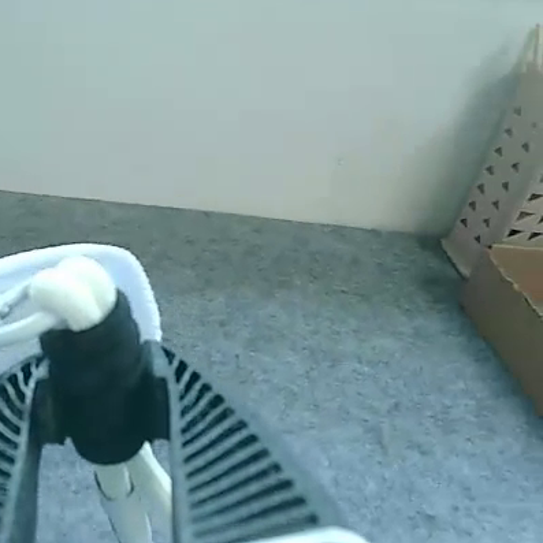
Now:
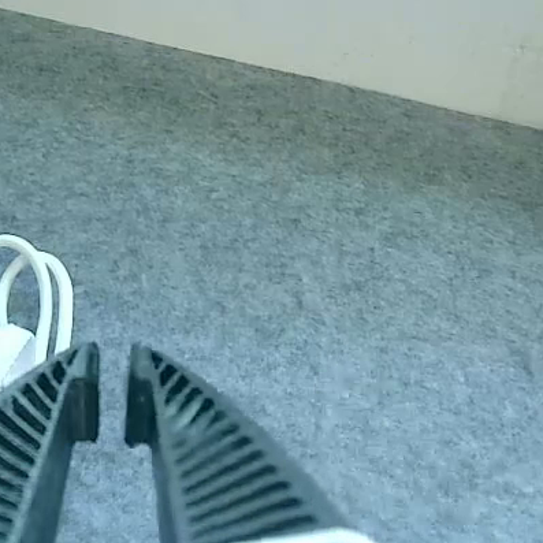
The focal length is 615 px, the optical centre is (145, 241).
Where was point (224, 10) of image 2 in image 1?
[85, 159]
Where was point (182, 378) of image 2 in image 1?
on the gripper
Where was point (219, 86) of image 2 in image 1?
[89, 226]
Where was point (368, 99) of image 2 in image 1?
[221, 220]
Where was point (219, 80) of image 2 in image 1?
[88, 219]
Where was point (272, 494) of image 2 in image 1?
on the gripper
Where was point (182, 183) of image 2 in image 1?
hidden
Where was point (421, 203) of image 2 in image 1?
[276, 307]
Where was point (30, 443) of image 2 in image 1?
on the gripper
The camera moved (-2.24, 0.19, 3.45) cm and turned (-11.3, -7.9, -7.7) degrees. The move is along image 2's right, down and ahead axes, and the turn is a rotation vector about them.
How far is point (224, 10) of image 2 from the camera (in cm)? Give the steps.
Match in image 1: (85, 159)
Lens distortion: small
Corrected for the turn = (85, 159) rotated by (11.3, 7.9, 7.7) degrees = (190, 29)
Parallax in x = 190 − 224 = -34 px
Pixels from centre = 190 − 145 = 45 px
Depth = (focal length × move right − pixels from centre × move ahead) ÷ parallax = (615 × (-2.24) − 45 × 3.45) ÷ (-34) = (-1377.6 − 155.25) ÷ (-34) = -1532.85 ÷ (-34) = 45.1 cm
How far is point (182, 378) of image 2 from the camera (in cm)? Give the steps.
Match in image 1: it moves with the camera, so can't triangulate
Depth by eye ≈ 11.4 cm
